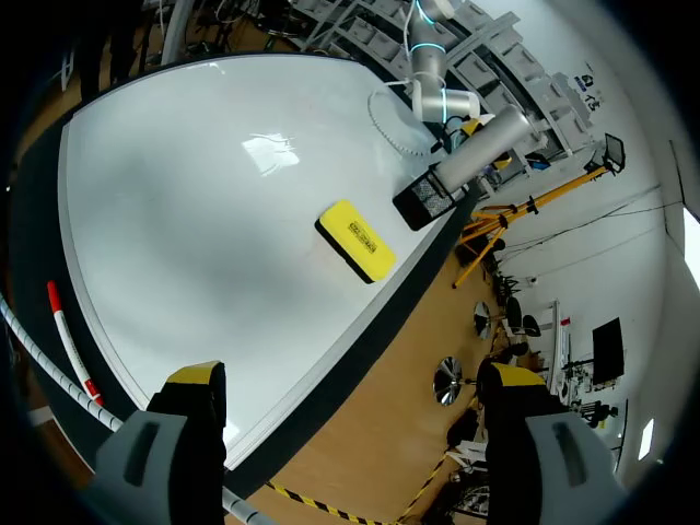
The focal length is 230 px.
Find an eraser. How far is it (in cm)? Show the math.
Location: (356, 241)
Opposite edges: (327, 208), (386, 277)
Size in pixels = sqrt((386 - 327)^2 + (277 - 208)^2) = 91 px
True size ≈ 11.3 cm
Distance = focal length * true size / size in pixels = 230 * 11.3 / 91 = 28.6 cm
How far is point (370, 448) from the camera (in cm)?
98.1
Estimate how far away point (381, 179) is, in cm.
39.1
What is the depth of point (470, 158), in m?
0.268
